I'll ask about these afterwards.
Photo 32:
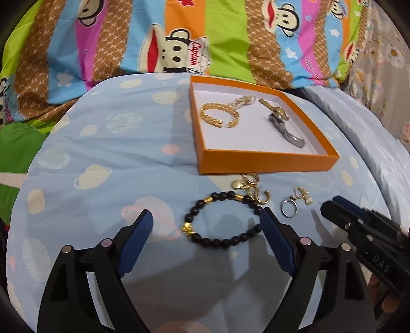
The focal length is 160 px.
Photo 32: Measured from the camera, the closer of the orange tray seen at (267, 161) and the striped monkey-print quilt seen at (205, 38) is the orange tray.
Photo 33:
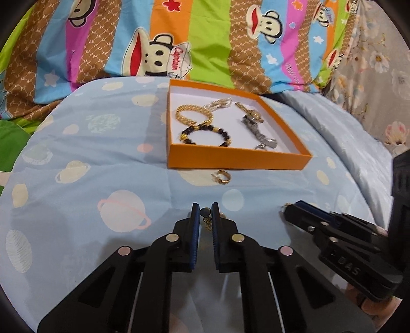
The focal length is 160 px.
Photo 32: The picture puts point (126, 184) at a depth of 13.6 cm.
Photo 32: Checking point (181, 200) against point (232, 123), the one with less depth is point (181, 200).
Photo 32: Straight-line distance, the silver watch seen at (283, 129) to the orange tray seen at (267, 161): 11.0 cm.
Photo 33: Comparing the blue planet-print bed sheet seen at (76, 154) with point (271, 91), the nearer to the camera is the blue planet-print bed sheet seen at (76, 154).
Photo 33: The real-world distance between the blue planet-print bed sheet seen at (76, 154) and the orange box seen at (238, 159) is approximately 19.0 cm.
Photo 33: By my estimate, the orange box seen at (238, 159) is 16.8 cm from the camera.
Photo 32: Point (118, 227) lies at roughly 10.9 cm from the camera.
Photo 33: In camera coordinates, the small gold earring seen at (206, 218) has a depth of 13.3 cm.
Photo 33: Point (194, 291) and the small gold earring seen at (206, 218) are 6.5 cm apart.
